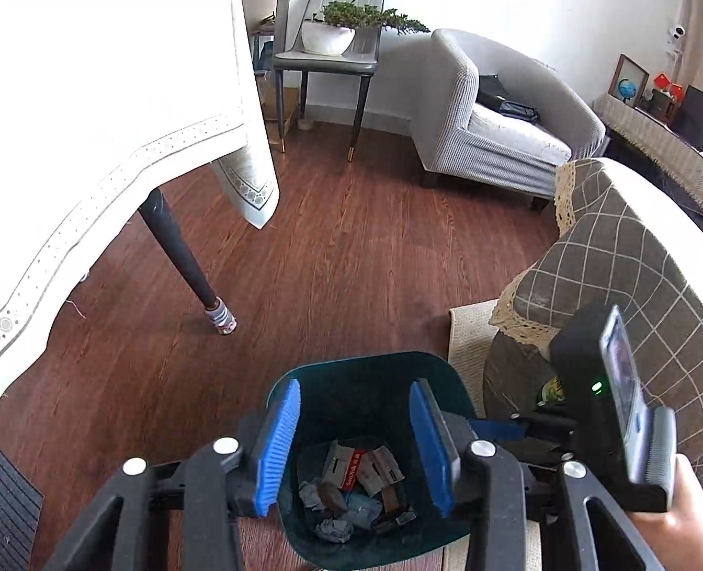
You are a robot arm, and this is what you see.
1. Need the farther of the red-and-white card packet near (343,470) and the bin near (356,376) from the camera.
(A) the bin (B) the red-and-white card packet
(B) the red-and-white card packet
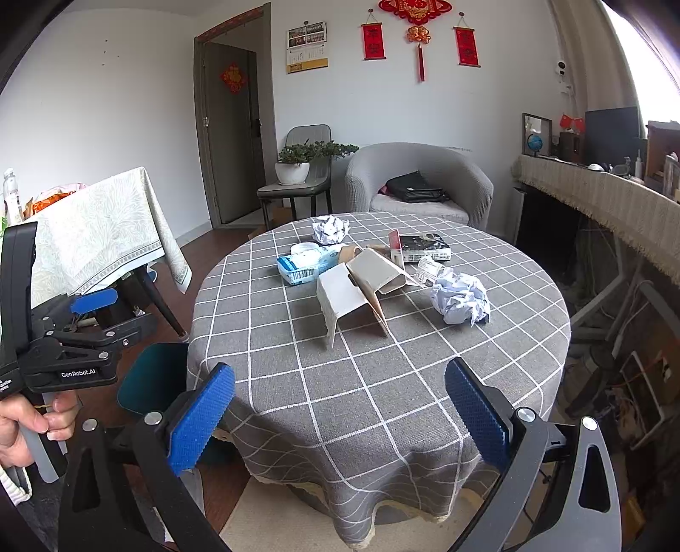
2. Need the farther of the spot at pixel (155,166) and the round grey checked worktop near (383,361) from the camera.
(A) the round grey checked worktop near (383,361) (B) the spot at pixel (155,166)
(B) the spot at pixel (155,166)
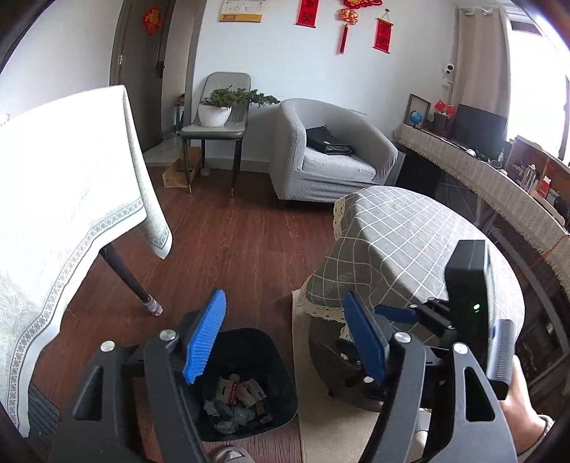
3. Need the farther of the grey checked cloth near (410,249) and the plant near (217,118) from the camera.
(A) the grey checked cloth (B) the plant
(B) the plant
